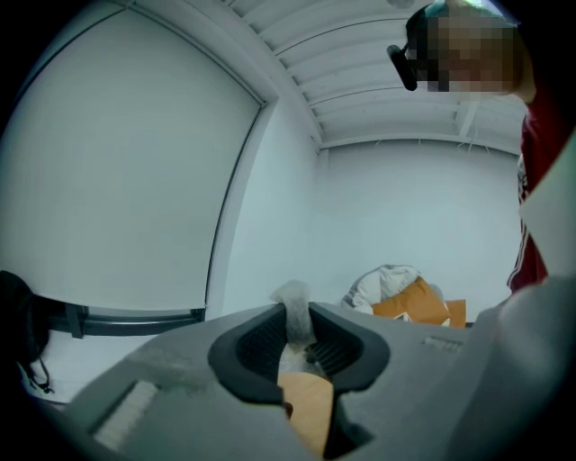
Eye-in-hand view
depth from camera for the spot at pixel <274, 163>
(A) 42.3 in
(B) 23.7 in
A
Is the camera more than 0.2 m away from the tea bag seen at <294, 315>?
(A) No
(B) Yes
A
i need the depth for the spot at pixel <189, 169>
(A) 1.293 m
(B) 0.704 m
B
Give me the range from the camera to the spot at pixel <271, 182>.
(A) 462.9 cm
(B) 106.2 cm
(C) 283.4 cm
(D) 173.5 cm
B
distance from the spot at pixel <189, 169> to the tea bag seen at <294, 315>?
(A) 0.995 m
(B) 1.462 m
A
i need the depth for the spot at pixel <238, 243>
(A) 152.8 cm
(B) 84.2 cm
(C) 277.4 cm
B
